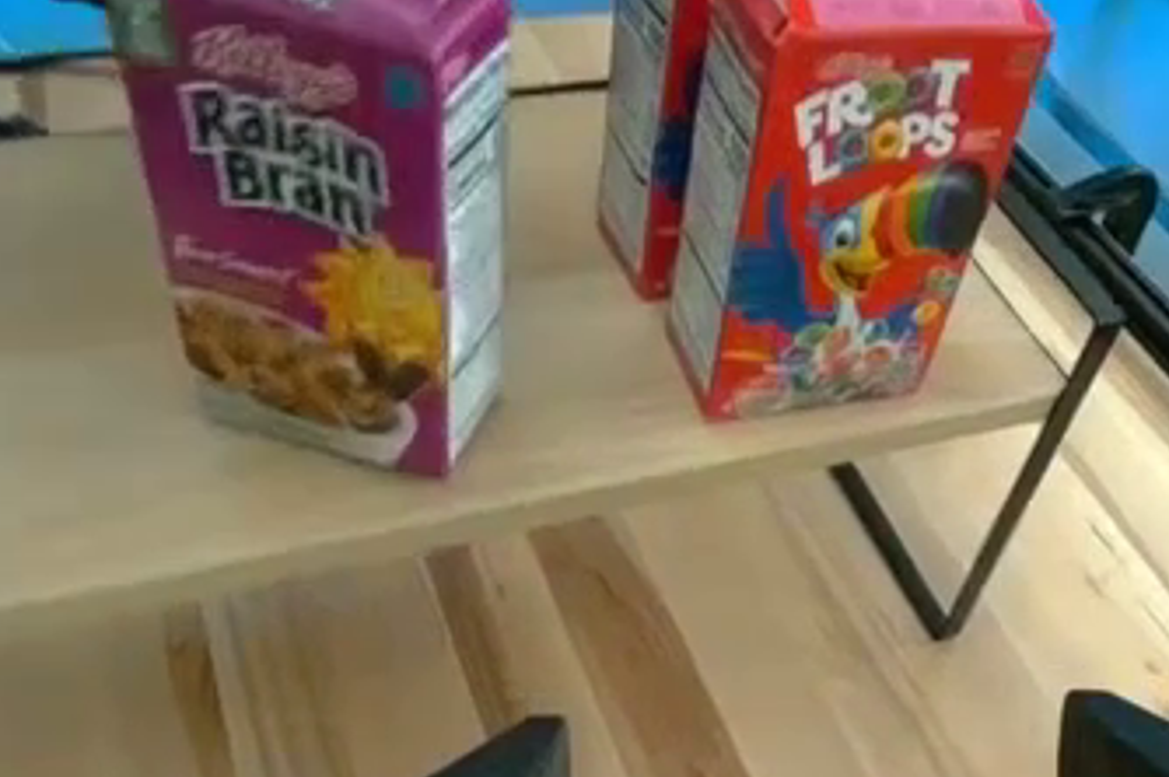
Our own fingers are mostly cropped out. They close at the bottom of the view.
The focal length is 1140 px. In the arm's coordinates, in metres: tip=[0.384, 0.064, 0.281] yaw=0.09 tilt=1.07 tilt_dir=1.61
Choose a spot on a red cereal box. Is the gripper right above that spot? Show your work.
Red cereal box: at (883, 36)
Going straight down, the gripper lands: below the picture
Offset right in the picture ~ 0.029 m
Offset up in the picture ~ 0.200 m
Picture right, in the arm's axes = (cos(yaw), sin(yaw)) = (cos(0.09), sin(0.09)) = (0.996, 0.090)
Picture up, in the arm's axes = (-sin(yaw), cos(yaw)) = (-0.090, 0.996)
Move = offset right * picture right + offset up * picture up = 0.029 * (0.996, 0.090) + 0.200 * (-0.090, 0.996) = (0.011, 0.202) m
New position = tip + move = (0.384, 0.064) + (0.011, 0.202) = (0.395, 0.266) m
Distance to move = sqrt(0.011**2 + 0.202**2) = 0.202 m
Lined up (within 0.02 m)? 0.202 >= 0.02, so no
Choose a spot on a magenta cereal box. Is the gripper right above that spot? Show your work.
Magenta cereal box: at (309, 36)
Going straight down, the gripper lands: below the picture
Offset right in the picture ~ -0.090 m
Offset up in the picture ~ 0.163 m
Picture right, in the arm's axes = (cos(yaw), sin(yaw)) = (cos(0.09), sin(0.09)) = (0.996, 0.090)
Picture up, in the arm's axes = (-sin(yaw), cos(yaw)) = (-0.090, 0.996)
Move = offset right * picture right + offset up * picture up = -0.090 * (0.996, 0.090) + 0.163 * (-0.090, 0.996) = (-0.104, 0.154) m
New position = tip + move = (0.384, 0.064) + (-0.104, 0.154) = (0.280, 0.218) m
Distance to move = sqrt((-0.104)**2 + 0.154**2) = 0.186 m
Lined up (within 0.02 m)? 0.186 >= 0.02, so no
